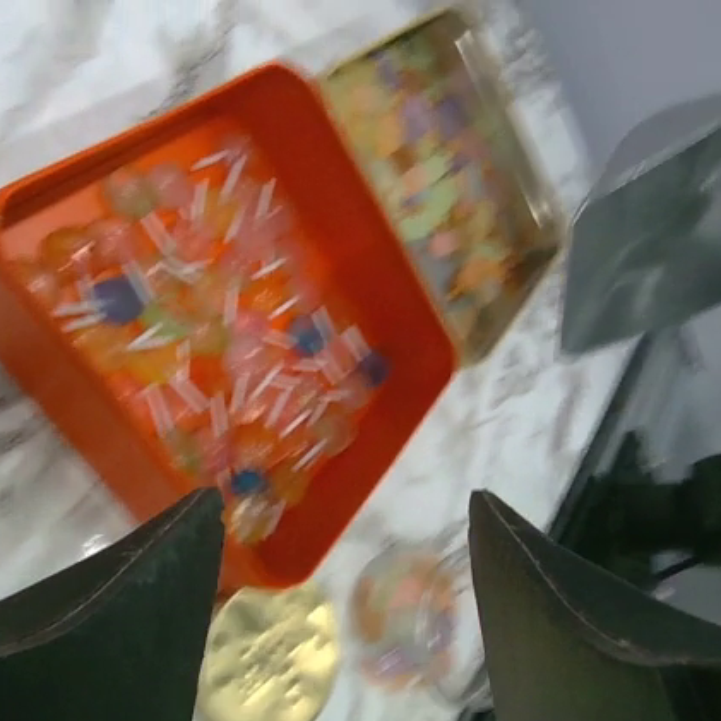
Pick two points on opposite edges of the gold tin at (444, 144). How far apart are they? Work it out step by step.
True span ≈ 19.7 cm
Endpoints: (388, 38), (526, 298)
Span in the image = √((526 - 388)² + (298 - 38)²) = 294 px
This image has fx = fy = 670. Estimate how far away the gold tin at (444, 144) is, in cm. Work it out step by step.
Depth = focal length × true span / span in the image = 670 × 19.7 / 294 = 44.9 cm
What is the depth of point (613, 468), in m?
0.630
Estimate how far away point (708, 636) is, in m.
0.069
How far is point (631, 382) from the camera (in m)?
0.693
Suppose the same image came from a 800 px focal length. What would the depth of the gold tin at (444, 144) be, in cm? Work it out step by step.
Depth = focal length × true span / span in the image = 800 × 19.7 / 294 = 53.6 cm
